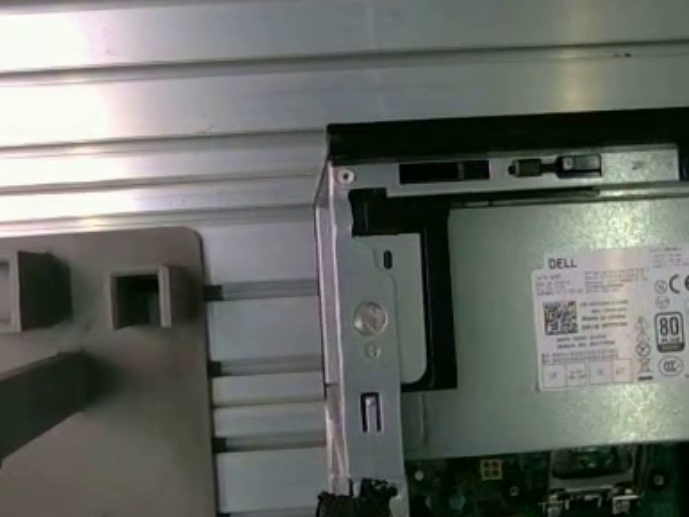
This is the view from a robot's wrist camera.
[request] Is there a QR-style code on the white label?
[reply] Yes, there is.
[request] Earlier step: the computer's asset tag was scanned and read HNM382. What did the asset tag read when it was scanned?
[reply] HNM382
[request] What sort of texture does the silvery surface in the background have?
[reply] It has long, straight grooves running from side to side.
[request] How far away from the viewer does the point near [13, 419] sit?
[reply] roughly 26.1 centimeters
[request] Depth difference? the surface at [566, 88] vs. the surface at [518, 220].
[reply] roughly 16.6 centimeters
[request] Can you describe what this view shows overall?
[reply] An opened Dell computer, with a metal frame and a labelled silver unit inside, rests on a grooved, silvery metal surface. To the left is a flat grey piece with raised square sockets and a dark bar reaching in from the edge. Part of a green circuit board shows at the bottom.
